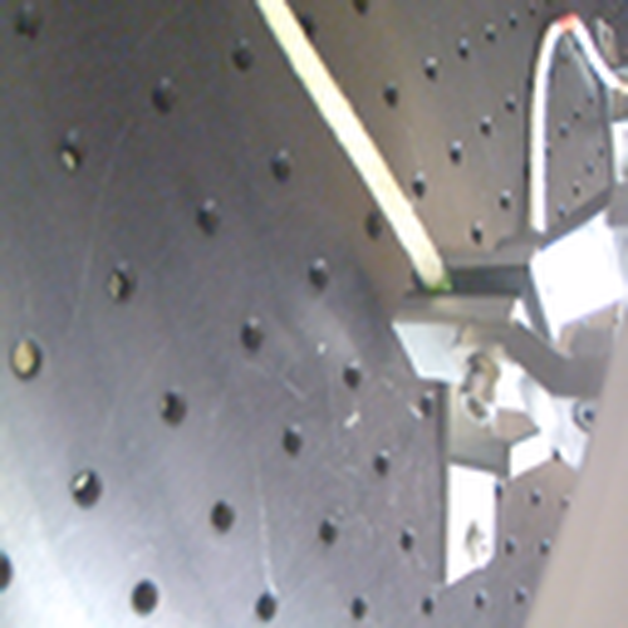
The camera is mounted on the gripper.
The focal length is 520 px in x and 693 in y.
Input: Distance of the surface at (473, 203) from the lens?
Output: Measured from the camera, the surface at (473, 203) is 18.0 centimeters away.
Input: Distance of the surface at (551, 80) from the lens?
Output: Measured from the camera, the surface at (551, 80) is 22.7 centimeters away.
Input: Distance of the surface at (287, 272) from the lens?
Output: Measured from the camera, the surface at (287, 272) is 13.1 centimeters away.
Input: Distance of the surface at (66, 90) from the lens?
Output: Measured from the camera, the surface at (66, 90) is 9.8 centimeters away.
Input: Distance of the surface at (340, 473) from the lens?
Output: Measured from the camera, the surface at (340, 473) is 14.0 centimeters away.
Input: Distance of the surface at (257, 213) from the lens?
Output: Measured from the camera, the surface at (257, 213) is 12.7 centimeters away.
